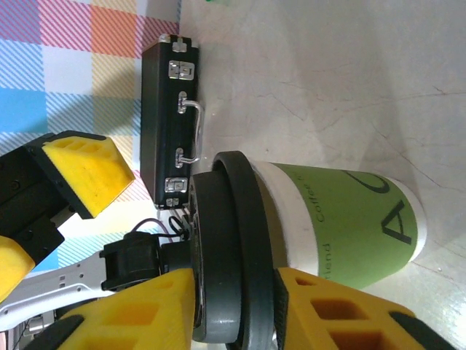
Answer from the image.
Lining my fingers up with the handle @ (183, 102) takes a sideways move of 78 millimetres to the left.
The fingertips would draw even with the handle @ (183, 102) after a forward move of 404 millimetres.
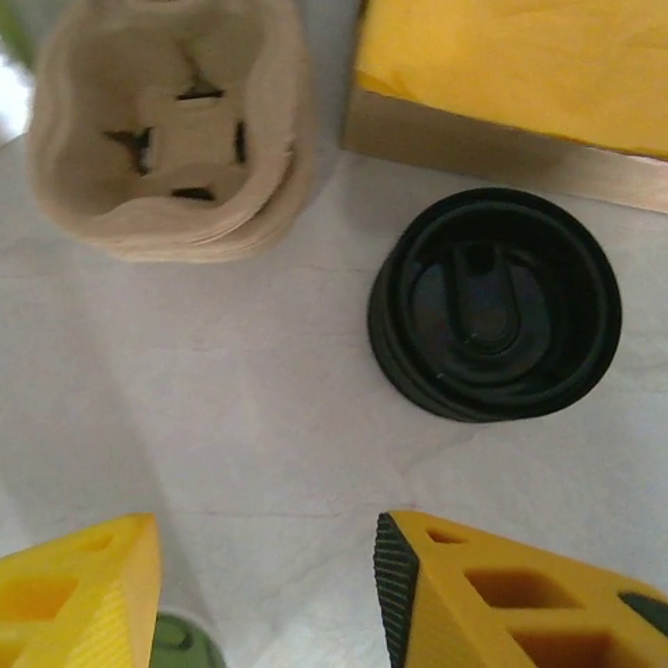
Lining my fingers up with the black lid takes a sideways move of 96 millimetres to the right.
The fingertips would draw even with the black lid after a forward move of 139 millimetres.
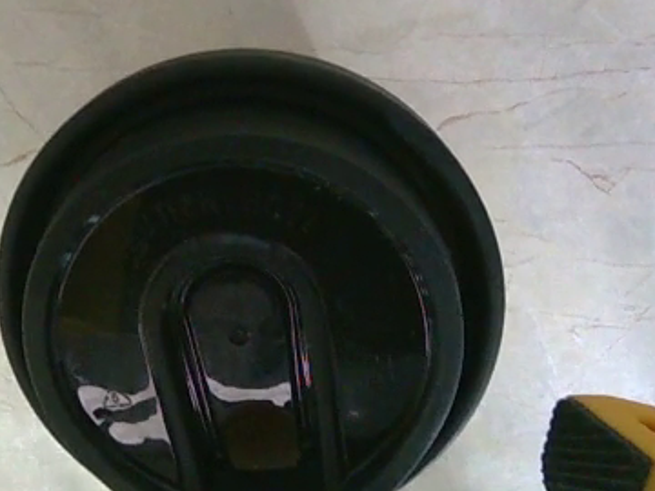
The fingertips would draw even with the black lid @ (250, 275) after a forward move of 31 millimetres.
